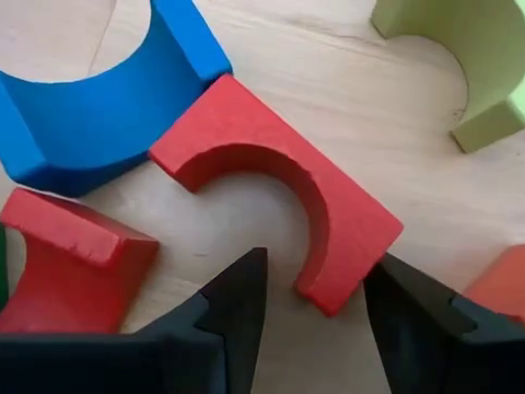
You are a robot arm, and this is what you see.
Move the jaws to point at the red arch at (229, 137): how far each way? 2.3 cm to the left, then 4.0 cm up.
